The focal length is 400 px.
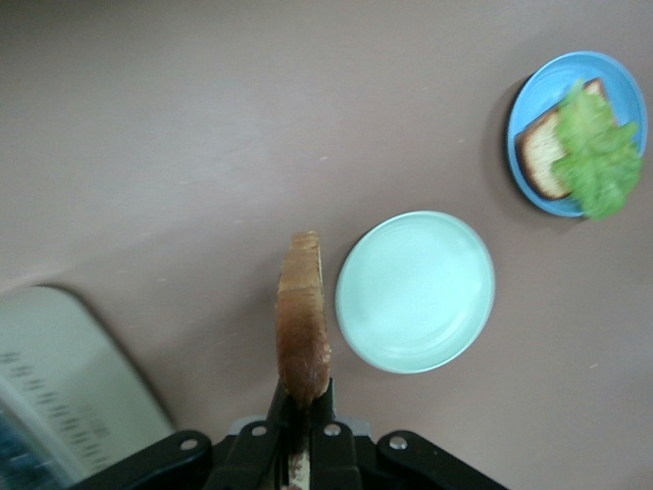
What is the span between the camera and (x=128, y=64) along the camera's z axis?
1.306ft

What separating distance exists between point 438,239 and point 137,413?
381mm

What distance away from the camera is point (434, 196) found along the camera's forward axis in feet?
1.596

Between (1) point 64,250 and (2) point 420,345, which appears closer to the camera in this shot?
(1) point 64,250

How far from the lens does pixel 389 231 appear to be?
0.471 m

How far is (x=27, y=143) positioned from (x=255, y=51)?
0.248 meters

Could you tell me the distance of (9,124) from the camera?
38.5cm

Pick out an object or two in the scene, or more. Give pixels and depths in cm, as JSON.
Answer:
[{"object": "pale green plate", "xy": [416, 292], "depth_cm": 49.5}, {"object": "blue plate", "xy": [522, 121], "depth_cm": 48.9}, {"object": "bread slice", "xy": [303, 327], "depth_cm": 13.3}]

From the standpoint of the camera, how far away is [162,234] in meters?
0.428

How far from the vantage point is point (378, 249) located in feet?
1.557

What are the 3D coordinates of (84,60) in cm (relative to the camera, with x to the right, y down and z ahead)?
(-24.5, -18.8, 39.0)

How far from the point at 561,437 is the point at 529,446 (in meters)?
0.055

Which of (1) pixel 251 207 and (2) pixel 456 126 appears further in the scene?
(2) pixel 456 126

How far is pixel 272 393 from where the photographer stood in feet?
1.572

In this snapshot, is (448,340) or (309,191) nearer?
(309,191)

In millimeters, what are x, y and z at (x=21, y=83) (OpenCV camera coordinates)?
(-300, -162, 382)

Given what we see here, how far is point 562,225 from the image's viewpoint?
0.530m

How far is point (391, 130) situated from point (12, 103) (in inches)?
15.35
